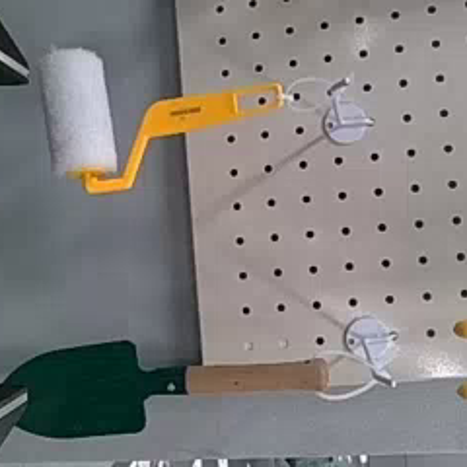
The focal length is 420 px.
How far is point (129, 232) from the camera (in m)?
0.400
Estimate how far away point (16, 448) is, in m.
0.408
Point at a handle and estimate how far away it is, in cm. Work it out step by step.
Position in the image: (302, 374)
Edge pixels: (187, 379), (327, 374)
Span in pixels = sqrt((327 - 187)^2 + (379 - 374)^2) = 140 px
Real span: about 8.8 cm
Depth = focal length * real span / span in pixels = 420 * 8.8 / 140 = 26.4 cm
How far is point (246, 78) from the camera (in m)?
0.358
